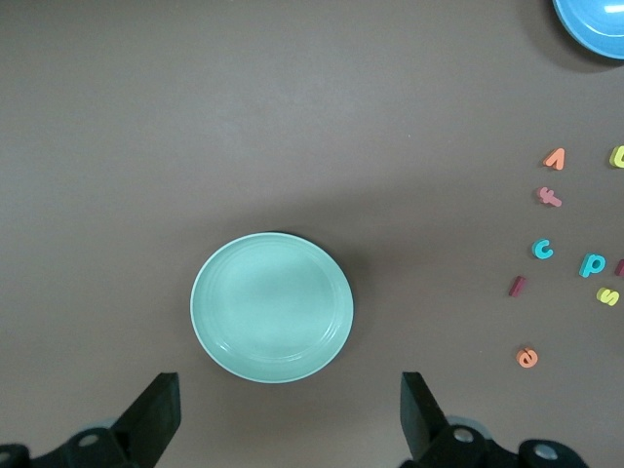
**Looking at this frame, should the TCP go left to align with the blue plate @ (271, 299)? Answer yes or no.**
yes

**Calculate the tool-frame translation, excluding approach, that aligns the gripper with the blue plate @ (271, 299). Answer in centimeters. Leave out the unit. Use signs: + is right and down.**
-5, 4

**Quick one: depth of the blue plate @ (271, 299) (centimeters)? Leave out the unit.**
48

